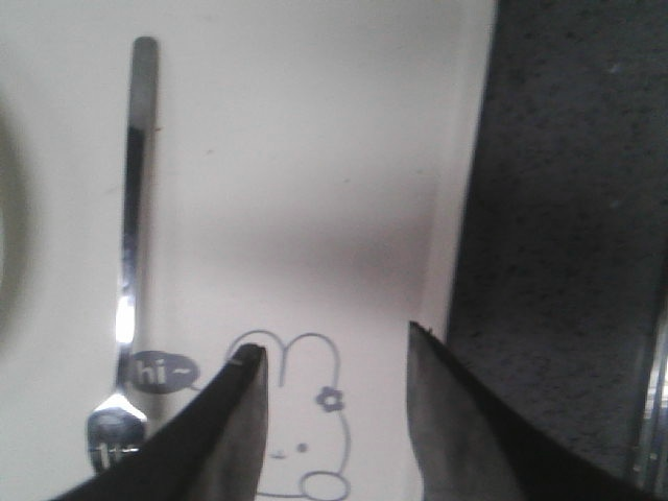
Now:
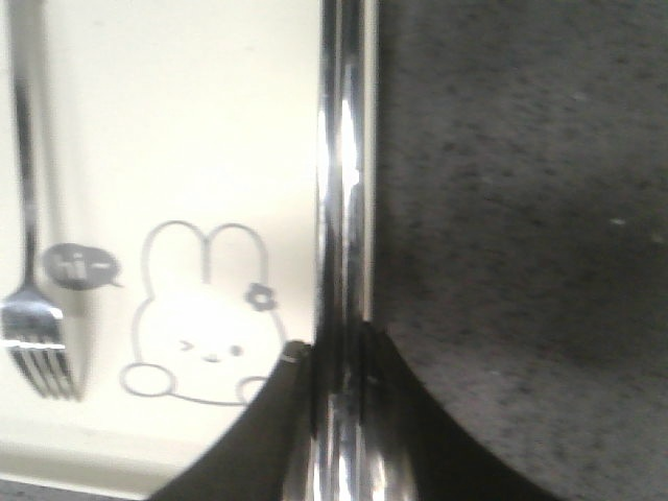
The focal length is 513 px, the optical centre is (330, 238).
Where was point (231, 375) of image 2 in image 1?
[295, 470]
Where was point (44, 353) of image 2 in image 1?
[124, 455]
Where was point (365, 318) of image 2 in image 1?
hidden
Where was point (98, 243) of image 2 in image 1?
[183, 350]
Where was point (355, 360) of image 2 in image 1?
moved
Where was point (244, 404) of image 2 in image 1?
[311, 496]
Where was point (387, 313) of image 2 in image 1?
hidden
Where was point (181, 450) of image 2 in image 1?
out of view
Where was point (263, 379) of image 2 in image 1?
[329, 473]
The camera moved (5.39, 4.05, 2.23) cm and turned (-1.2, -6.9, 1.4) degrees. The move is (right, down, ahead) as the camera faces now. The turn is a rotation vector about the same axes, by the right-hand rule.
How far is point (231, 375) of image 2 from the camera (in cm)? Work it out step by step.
Same point in image 1: (295, 470)
Lens distortion: small
Without the rotation = (295, 470) rotated by (1.2, 6.9, -1.4) degrees = (362, 457)
Parallax in x = 362 - 231 = 131 px
Pixels from centre = 362 - 330 = 32 px
Depth = (focal length · move right - pixels from centre · move ahead) / parallax = (513 · 5.39 - 32 · 2.23) / 131 = (2765.07 - 71.36) / 131 = 2693.71 / 131 = 20.6 cm
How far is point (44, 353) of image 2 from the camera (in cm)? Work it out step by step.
Same point in image 1: (124, 455)
Lens distortion: small
Without the rotation = (124, 455) rotated by (1.2, 6.9, -1.4) degrees = (199, 438)
Parallax in x = 199 - 44 = 155 px
Pixels from centre = 199 - 330 = -131 px
Depth = (focal length · move right - pixels from centre · move ahead) / parallax = (513 · 5.39 - (-131) · 2.23) / 155 = (2765.07 - (-292.13)) / 155 = 3057.2 / 155 = 19.7 cm
